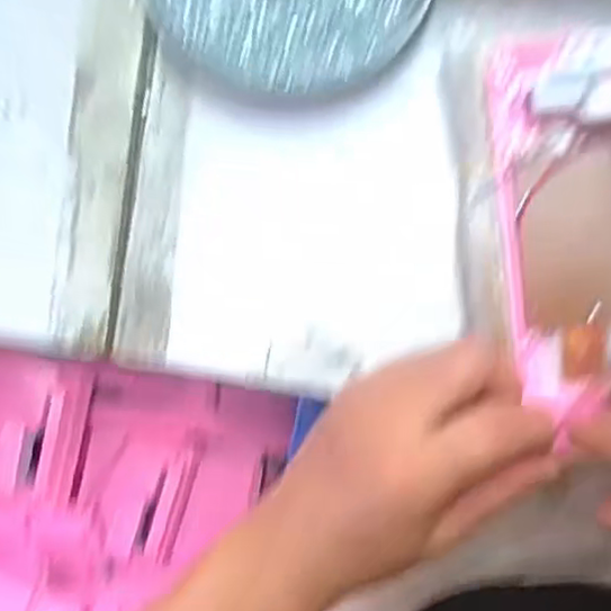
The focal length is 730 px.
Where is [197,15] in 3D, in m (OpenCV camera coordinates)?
(-0.045, -0.129, 0.354)

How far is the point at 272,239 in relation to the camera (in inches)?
14.36

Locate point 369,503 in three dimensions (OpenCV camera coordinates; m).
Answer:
(0.024, 0.074, 0.270)

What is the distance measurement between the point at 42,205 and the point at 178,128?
7.5 centimetres

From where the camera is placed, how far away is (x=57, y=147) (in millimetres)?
381

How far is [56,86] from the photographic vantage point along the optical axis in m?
0.382

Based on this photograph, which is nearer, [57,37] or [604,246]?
[604,246]

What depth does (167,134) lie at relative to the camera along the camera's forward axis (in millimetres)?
374

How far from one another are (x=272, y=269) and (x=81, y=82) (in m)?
0.124

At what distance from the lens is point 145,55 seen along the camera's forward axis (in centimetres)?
37.2

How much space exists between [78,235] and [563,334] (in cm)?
23.4

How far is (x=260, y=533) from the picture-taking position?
11.73 inches

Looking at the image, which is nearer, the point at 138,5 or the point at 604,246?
the point at 604,246

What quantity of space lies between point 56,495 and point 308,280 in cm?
40.9

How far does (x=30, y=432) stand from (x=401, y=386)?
467 mm

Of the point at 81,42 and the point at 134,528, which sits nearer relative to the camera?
the point at 81,42

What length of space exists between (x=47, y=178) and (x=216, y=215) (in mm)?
81

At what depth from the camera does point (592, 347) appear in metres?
0.295

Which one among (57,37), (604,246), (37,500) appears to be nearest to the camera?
(604,246)

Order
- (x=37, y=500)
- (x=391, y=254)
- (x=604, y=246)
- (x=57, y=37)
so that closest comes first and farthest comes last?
1. (x=604, y=246)
2. (x=391, y=254)
3. (x=57, y=37)
4. (x=37, y=500)

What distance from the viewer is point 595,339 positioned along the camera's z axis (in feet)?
0.968

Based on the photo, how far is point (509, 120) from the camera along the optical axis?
0.293 meters

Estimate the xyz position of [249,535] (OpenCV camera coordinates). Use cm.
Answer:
(-2.2, 9.4, 30.0)
